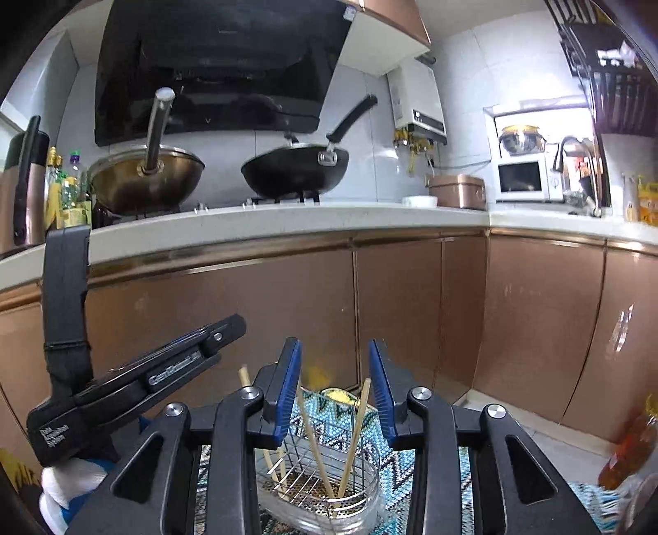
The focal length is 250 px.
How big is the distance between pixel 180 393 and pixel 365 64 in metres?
1.528

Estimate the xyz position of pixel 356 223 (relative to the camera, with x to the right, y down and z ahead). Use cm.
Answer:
(4.0, -10.4, 45.8)

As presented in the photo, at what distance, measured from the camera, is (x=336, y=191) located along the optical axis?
1.085 m

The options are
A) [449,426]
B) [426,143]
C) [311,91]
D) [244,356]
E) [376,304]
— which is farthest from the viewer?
[426,143]

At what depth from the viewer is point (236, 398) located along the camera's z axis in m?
0.075

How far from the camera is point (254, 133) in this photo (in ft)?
2.784

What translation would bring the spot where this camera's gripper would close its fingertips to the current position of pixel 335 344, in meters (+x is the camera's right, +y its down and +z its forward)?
(0.000, 0.087, 0.353)

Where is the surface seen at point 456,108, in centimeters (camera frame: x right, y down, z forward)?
(76.9, -108.6, 120.3)

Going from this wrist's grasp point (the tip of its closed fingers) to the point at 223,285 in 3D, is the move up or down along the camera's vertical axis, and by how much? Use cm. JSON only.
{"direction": "up", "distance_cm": 2.8}

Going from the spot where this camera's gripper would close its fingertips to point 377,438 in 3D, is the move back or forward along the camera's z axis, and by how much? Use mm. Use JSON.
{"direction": "forward", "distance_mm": 195}

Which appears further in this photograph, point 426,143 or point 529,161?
point 426,143

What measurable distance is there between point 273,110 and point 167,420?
40.01 inches

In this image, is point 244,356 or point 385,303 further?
point 385,303

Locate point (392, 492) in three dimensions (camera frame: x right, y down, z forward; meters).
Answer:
(0.070, 0.261, 0.225)

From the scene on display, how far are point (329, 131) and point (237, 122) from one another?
0.440 metres

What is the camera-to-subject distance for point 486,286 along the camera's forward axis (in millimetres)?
817

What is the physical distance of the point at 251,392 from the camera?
7.9 cm

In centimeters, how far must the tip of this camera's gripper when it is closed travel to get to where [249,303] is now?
28.4

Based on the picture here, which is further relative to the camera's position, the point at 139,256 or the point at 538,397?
the point at 538,397

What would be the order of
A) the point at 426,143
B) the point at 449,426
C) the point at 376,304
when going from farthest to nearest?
the point at 426,143 > the point at 376,304 > the point at 449,426

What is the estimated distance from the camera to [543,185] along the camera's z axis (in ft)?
2.876

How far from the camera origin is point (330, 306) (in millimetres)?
462

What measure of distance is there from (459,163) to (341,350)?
4.576ft

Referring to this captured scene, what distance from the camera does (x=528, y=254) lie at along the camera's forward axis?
0.656 meters

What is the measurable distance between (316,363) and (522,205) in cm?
131.0

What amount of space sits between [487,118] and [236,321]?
5.434ft

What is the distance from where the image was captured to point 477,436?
0.205ft
